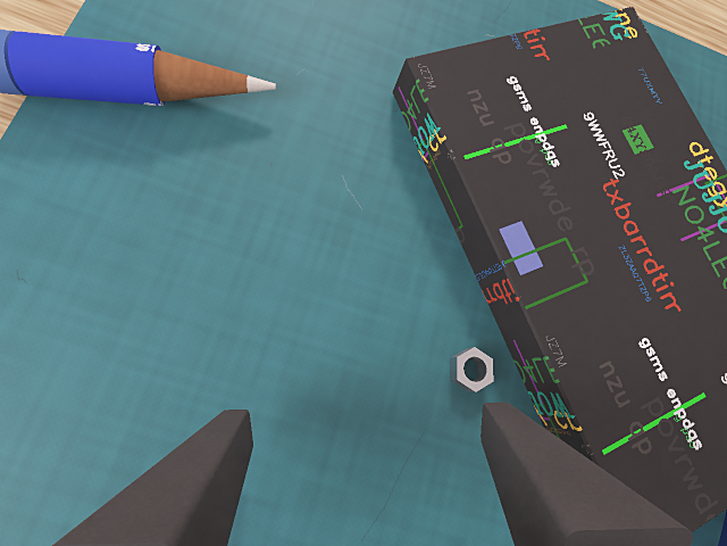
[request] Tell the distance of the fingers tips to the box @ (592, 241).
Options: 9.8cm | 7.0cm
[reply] 9.8cm
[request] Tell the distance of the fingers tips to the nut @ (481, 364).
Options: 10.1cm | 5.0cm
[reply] 5.0cm
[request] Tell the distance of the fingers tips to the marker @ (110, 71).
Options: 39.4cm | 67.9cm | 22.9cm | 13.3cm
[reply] 13.3cm
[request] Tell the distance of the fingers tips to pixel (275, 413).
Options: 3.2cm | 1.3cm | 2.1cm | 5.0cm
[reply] 3.2cm
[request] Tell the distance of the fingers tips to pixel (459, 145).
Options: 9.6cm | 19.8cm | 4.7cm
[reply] 9.6cm
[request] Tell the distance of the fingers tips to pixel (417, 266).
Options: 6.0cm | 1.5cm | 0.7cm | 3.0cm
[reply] 6.0cm
